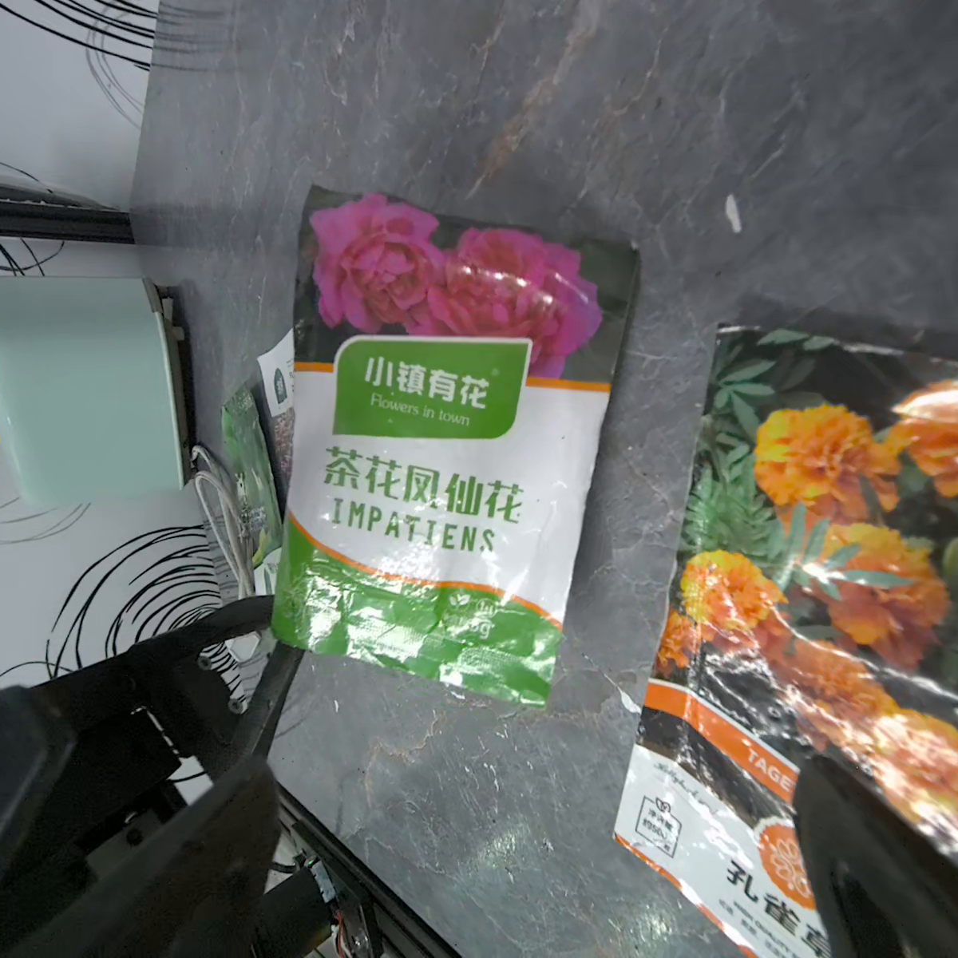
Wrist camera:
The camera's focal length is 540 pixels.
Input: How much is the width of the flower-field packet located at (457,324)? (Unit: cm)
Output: about 9.9 centimetres
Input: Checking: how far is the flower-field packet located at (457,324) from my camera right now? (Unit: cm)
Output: about 16.4 centimetres
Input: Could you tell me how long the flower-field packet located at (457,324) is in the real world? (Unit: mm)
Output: about 140 millimetres
